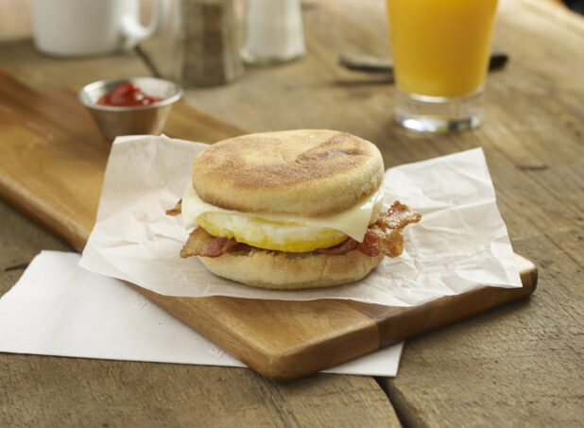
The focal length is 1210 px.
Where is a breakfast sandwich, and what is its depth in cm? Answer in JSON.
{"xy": [290, 209], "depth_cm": 59.7}
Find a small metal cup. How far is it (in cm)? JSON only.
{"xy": [132, 113], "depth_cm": 80.8}
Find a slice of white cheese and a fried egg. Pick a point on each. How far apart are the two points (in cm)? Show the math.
Slice of white cheese: pixel (336, 220), depth ≈ 60.6 cm
Fried egg: pixel (282, 225), depth ≈ 60.4 cm
Offset in the image plane ≈ 2.8 cm
Depth offset = 60.6 − 60.4 = 0.2 cm
Straight-line distance = √(offset in the image plane² + depth offset²) = √(2.8² + 0.2²) = 2.8 cm
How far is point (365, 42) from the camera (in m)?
1.109
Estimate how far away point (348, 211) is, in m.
0.611
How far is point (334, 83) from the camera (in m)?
0.997
